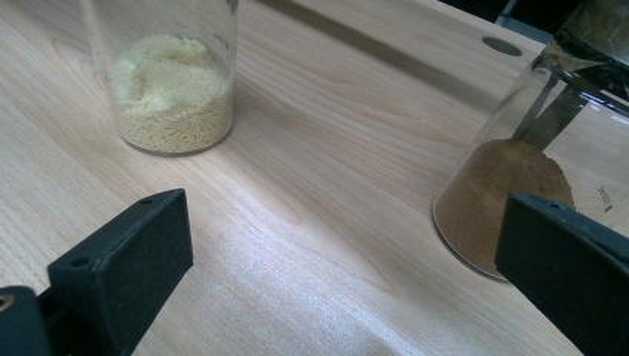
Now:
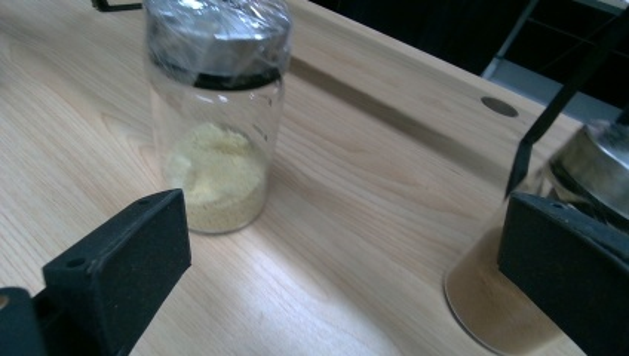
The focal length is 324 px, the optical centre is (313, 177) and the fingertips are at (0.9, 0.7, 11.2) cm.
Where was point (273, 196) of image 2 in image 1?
[243, 121]
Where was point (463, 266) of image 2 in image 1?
[450, 189]
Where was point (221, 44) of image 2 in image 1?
out of view
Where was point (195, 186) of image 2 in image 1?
[143, 95]
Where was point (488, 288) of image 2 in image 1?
[480, 202]
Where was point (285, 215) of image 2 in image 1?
[255, 139]
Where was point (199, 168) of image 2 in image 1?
[149, 77]
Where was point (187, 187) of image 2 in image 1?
[135, 96]
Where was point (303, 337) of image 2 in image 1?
[267, 257]
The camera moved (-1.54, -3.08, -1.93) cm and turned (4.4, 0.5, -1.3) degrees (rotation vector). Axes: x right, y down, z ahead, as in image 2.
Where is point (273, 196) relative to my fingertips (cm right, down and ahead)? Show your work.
Match in image 1: (243, 121)
Lens distortion: small
With the camera's turn undone = (243, 121) rotated by (-4.4, -0.5, 1.3) degrees = (242, 145)
Shift in y = 145 - 196 = -51 px
Pixels from centre = 145 - 177 = -32 px
Depth = (focal length × move down - pixels from centre × move ahead) / shift = (324 × (-3.08) - (-32) × (-1.93)) / (-51) = (-997.92 - 61.76) / (-51) = -1059.68 / (-51) = 20.8 cm
Right of the camera = (x - centre x) × depth / focal length = (273 - 313) × 20.8 / 324 = -2.6 cm
Down from the camera = (y - centre y) × depth / focal length = (196 - 177) × 20.8 / 324 = 1.2 cm
Offset = (right, down, depth) - fingertips = (-2.6, 1.2, 20.8) - (0.9, 0.7, 11.2) = (-3.5, 0.5, 9.6) cm
Is that point where the fingertips would close? no
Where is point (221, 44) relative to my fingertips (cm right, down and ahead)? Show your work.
Match in image 1: out of view, so can't triangulate
Depth ≈ 10.7 cm
Right of the camera = (x - centre x) × depth / focal length = (221 - 313) × 10.7 / 324 = -3.0 cm
Down from the camera = (y - centre y) × depth / focal length = (44 - 177) × 10.7 / 324 = -4.4 cm
Offset = (right, down, depth) - fingertips = (-3.0, -4.4, 10.7) - (0.9, 0.7, 11.2) = (-3.9, -5.1, -0.5) cm
Is that point where the fingertips would close? no
